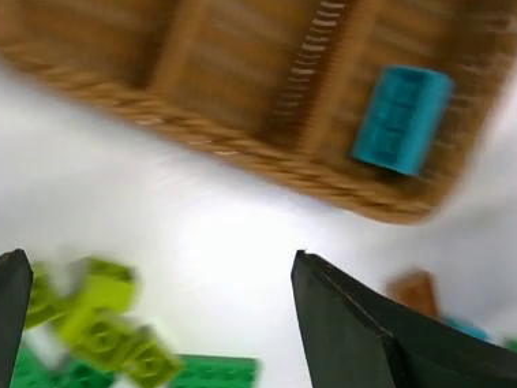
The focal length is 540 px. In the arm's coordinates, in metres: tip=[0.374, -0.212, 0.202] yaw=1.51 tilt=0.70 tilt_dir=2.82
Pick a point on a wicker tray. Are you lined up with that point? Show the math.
Wicker tray: at (165, 10)
Spot straight below the gripper: (105, 166)
Gap right in the image ≈ 0.037 m
Gap up in the image ≈ 0.092 m
Image right, in the arm's axes = (cos(yaw), sin(yaw)) = (cos(1.51), sin(1.51)) = (0.061, 0.998)
Image up, in the arm's axes = (-sin(yaw), cos(yaw)) = (-0.998, 0.061)
Move = gap right × image right + gap up × image up = 0.037 × (0.061, 0.998) + 0.092 × (-0.998, 0.061) = (-0.090, 0.043) m
Target = tip + move = (0.374, -0.212) + (-0.090, 0.043) = (0.284, -0.169) m
Distance to move = √((-0.090)² + 0.043²) = 0.100 m
Lined up (within 0.02 m)? 0.100 ≥ 0.02, so no
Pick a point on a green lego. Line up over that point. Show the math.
Green lego: at (210, 379)
Spot straight below the gripper: (105, 166)
Gap right in the image ≈ 0.067 m
Gap up in the image ≈ -0.153 m
Image right, in the arm's axes = (cos(yaw), sin(yaw)) = (cos(1.51), sin(1.51)) = (0.061, 0.998)
Image up, in the arm's axes = (-sin(yaw), cos(yaw)) = (-0.998, 0.061)
Move = gap right × image right + gap up × image up = 0.067 × (0.061, 0.998) + (-0.153) × (-0.998, 0.061) = (0.157, 0.058) m
Target = tip + move = (0.374, -0.212) + (0.157, 0.058) = (0.531, -0.154) m
Distance to move = √(0.157² + 0.058²) = 0.167 m
Lined up to begin with (within 0.02 m)? 0.167 ≥ 0.02, so no
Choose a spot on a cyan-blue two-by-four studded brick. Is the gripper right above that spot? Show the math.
Cyan-blue two-by-four studded brick: at (411, 96)
Spot straight below the gripper: (105, 166)
Gap right in the image ≈ 0.186 m
Gap up in the image ≈ 0.042 m
Image right, in the arm's axes = (cos(yaw), sin(yaw)) = (cos(1.51), sin(1.51)) = (0.061, 0.998)
Image up, in the arm's axes = (-sin(yaw), cos(yaw)) = (-0.998, 0.061)
Move = gap right × image right + gap up × image up = 0.186 × (0.061, 0.998) + 0.042 × (-0.998, 0.061) = (-0.031, 0.188) m
Target = tip + move = (0.374, -0.212) + (-0.031, 0.188) = (0.343, -0.024) m
Distance to move = √((-0.031)² + 0.188²) = 0.191 m
Lined up (within 0.02 m)? 0.191 ≥ 0.02, so no
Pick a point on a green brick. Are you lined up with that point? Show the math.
Green brick: at (83, 385)
Spot straight below the gripper: (105, 166)
Gap right in the image ≈ -0.020 m
Gap up in the image ≈ -0.143 m
Image right, in the arm's axes = (cos(yaw), sin(yaw)) = (cos(1.51), sin(1.51)) = (0.061, 0.998)
Image up, in the arm's axes = (-sin(yaw), cos(yaw)) = (-0.998, 0.061)
Move = gap right × image right + gap up × image up = -0.020 × (0.061, 0.998) + (-0.143) × (-0.998, 0.061) = (0.141, -0.029) m
Target = tip + move = (0.374, -0.212) + (0.141, -0.029) = (0.515, -0.241) m
Distance to move = √(0.141² + (-0.029)²) = 0.144 m
Lined up (within 0.02 m)? 0.144 ≥ 0.02, so no
